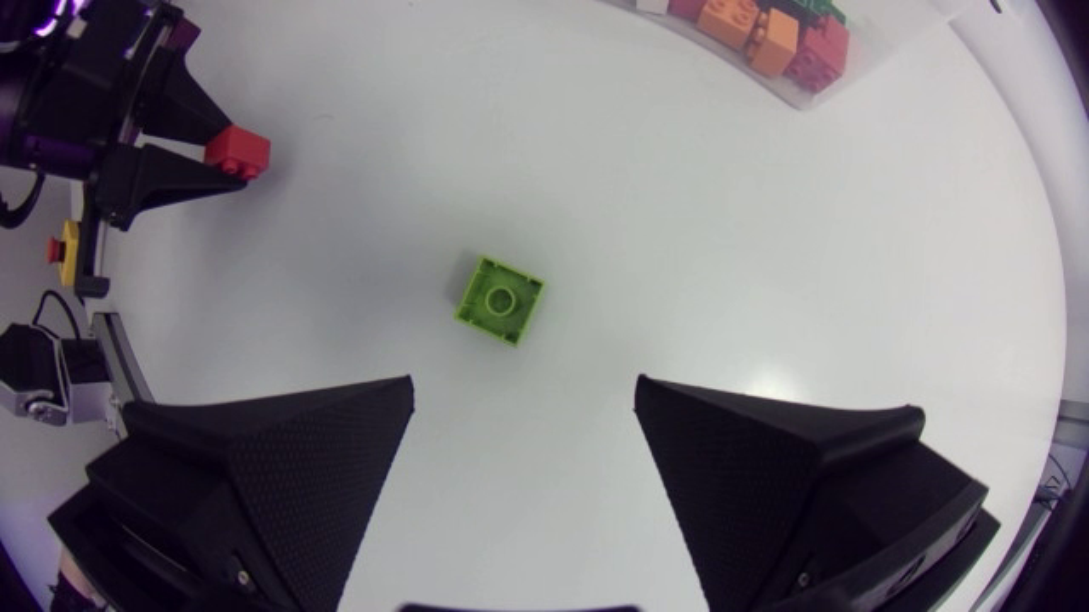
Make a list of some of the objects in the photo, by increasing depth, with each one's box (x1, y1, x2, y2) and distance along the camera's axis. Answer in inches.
- orange toy brick: [745, 8, 800, 76]; 5.6 in
- orange toy brick: [698, 0, 759, 51]; 5.9 in
- green toy brick: [454, 257, 544, 345]; 6.9 in

